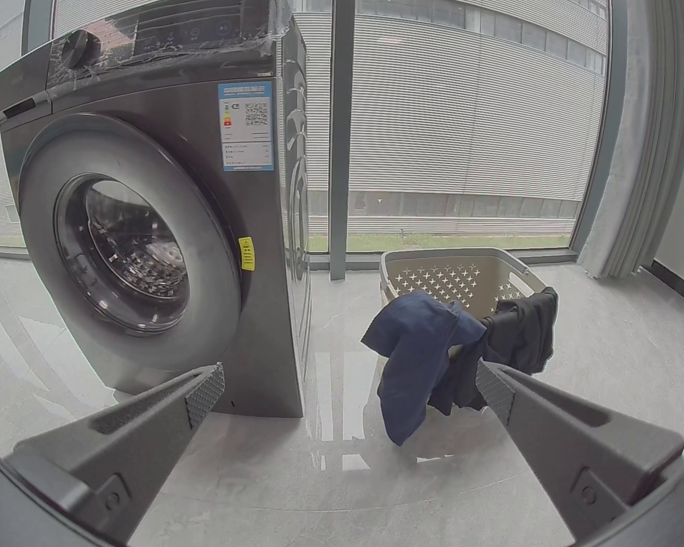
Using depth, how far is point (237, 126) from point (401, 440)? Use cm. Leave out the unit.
64.8
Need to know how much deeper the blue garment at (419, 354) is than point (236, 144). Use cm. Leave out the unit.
16.5
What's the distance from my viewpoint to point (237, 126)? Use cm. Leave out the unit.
28.3
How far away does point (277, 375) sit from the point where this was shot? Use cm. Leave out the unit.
53.4
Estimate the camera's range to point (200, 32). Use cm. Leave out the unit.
21.1
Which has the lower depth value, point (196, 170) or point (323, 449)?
point (196, 170)
